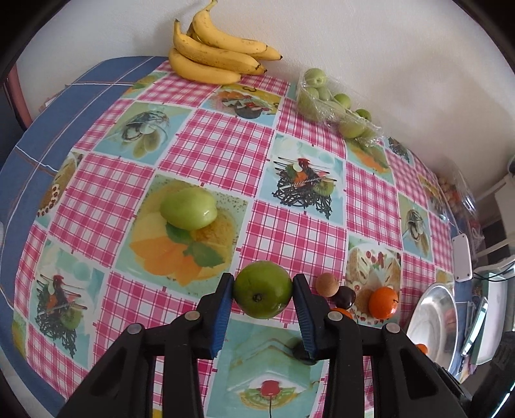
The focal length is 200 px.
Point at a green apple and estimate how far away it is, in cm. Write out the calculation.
Position in the image: (263, 286)
Edges: (242, 310), (283, 268)
Apparent size = √((283 - 242)² + (310 - 268)²) = 59 px
Real size ≈ 3.4 cm
Distance from the camera = focal length × real size / apparent size = 200 × 3.4 / 59 = 11.5 cm
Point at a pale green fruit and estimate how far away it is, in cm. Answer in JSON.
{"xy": [315, 77], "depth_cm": 27.2}
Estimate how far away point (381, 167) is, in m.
0.308
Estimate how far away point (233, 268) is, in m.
0.186
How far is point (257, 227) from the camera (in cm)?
20.7
